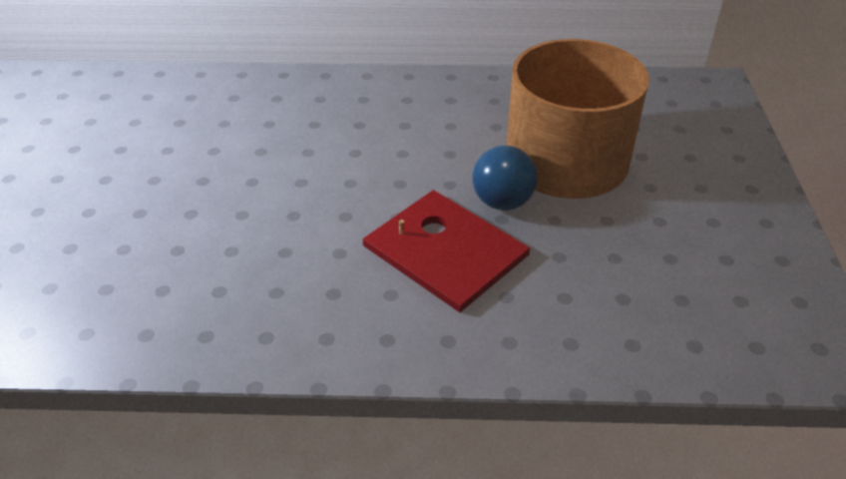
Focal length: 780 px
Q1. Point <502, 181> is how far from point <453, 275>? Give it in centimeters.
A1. 11.0 cm

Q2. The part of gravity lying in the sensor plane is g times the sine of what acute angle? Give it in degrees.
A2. 46 degrees

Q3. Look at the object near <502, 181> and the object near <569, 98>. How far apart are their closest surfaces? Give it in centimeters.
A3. 0.5 cm

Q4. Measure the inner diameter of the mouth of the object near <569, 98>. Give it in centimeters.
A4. 12.9 cm

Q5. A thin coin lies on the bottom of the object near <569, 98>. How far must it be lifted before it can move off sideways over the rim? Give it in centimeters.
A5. 10.9 cm

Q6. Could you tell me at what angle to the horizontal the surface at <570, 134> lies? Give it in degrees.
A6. 90 degrees

